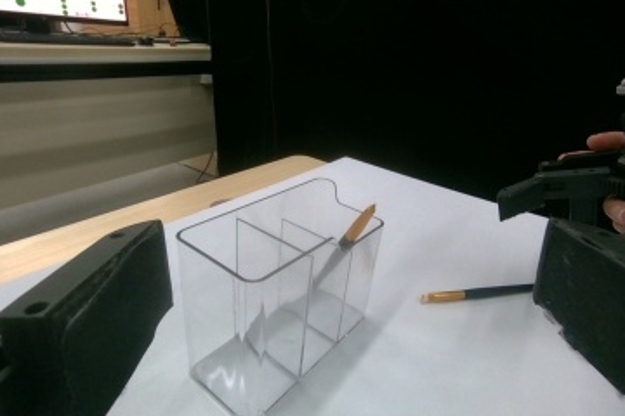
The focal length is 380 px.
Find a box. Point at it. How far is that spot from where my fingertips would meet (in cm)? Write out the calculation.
Where the fingertips would meet: at (346, 233), depth ~ 11.4 cm
Box: at (282, 293), depth ~ 18.6 cm
Forward = object depth - fingertip depth = 18.6 - 11.4 = 7.2 cm
Right of the fingertips ~ -2.5 cm
Down from the fingertips ~ 3.5 cm
Straight-line distance = sqrt(forward**2 + right**2 + down**2) = sqrt(7.2**2 + (-2.5)**2 + 3.5**2) = 8.4 cm
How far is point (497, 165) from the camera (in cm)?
110.3
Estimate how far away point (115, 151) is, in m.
1.54
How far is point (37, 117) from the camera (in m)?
1.27
